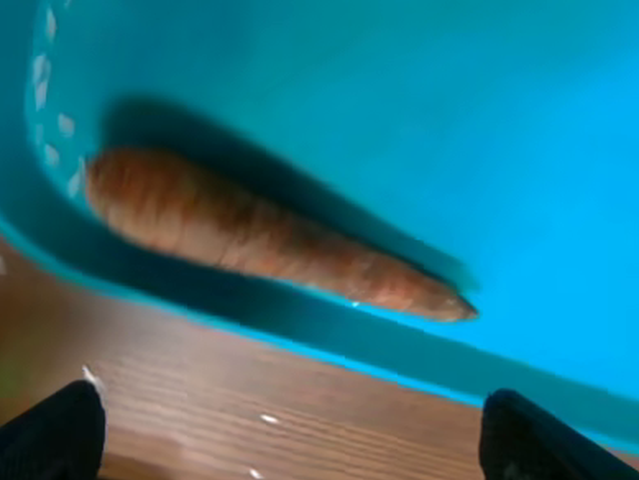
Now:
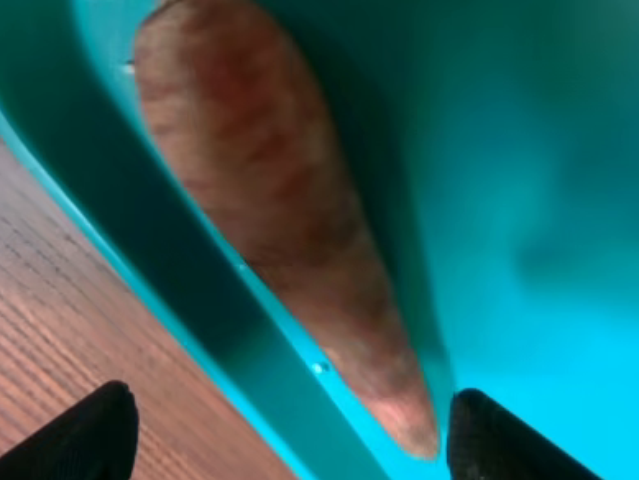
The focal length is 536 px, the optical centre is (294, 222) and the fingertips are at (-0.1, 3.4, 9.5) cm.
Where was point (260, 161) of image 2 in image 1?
[164, 212]
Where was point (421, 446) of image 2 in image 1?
[443, 310]
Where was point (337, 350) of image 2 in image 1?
[312, 280]
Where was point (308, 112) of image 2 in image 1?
[175, 174]
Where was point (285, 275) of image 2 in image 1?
[234, 257]
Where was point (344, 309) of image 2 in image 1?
[285, 253]
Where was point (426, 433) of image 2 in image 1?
[434, 298]
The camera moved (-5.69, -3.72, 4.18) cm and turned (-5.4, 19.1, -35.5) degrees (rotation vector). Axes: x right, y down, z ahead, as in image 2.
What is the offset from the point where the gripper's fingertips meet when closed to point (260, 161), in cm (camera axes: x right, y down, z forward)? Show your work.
Match in image 1: (164, 212)
Lens distortion: small
Corrected for the turn = (164, 212) rotated by (5.4, -19.1, 35.5) degrees = (13, 14)
Parallax in x = 13 − 260 = -247 px
Pixels from centre = 13 − 294 = -281 px
Depth = (focal length × move right − pixels from centre × move ahead) / parallax = (536 × (-5.69) − (-281) × 4.18) / (-247) = (-3049.84 − (-1174.58)) / (-247) = -1875.26 / (-247) = 7.6 cm
Right of the camera = (x − centre x) × depth / focal length = (260 − 294) × 7.6 / 536 = -0.5 cm
Down from the camera = (y − centre y) × depth / focal length = (161 − 222) × 7.6 / 536 = -0.9 cm
Offset = (right, down, depth) − fingertips = (-0.5, -0.9, 7.6) − (-0.1, 3.4, 9.5) = (-0.4, -4.3, -1.9) cm
If I closed now, would that point be between the fingertips? no
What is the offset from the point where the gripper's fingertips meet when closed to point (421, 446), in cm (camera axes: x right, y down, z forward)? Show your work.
Match in image 1: (443, 310)
Lens distortion: small
Corrected for the turn = (443, 310) rotated by (5.4, -19.1, 35.5) degrees = (210, 275)
Parallax in x = 210 − 421 = -211 px
Pixels from centre = 210 − 294 = -84 px
Depth = (focal length × move right − pixels from centre × move ahead) / parallax = (536 × (-5.69) − (-84) × 4.18) / (-211) = (-3049.84 − (-351.12)) / (-211) = -2698.72 / (-211) = 12.8 cm
Right of the camera = (x − centre x) × depth / focal length = (421 − 294) × 12.8 / 536 = 3.0 cm
Down from the camera = (y − centre y) × depth / focal length = (446 − 222) × 12.8 / 536 = 5.3 cm
Offset = (right, down, depth) − fingertips = (3.0, 5.3, 12.8) − (-0.1, 3.4, 9.5) = (3.1, 1.9, 3.3) cm
If I closed now, would that point be between the fingertips? no
